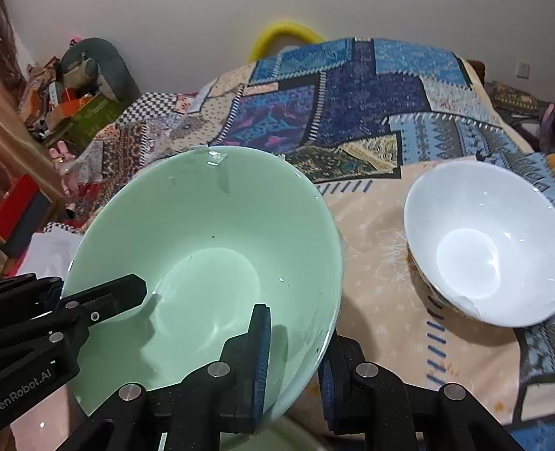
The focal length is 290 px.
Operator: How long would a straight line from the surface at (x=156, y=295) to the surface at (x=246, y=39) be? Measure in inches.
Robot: 56.1 in
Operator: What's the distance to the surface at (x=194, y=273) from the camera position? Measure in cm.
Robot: 16.1 cm
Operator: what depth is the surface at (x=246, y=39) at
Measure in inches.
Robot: 47.5 in
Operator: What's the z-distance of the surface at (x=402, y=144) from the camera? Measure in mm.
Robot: 355 mm
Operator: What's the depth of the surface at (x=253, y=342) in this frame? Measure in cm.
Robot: 8.8 cm
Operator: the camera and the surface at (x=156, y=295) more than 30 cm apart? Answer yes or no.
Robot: no
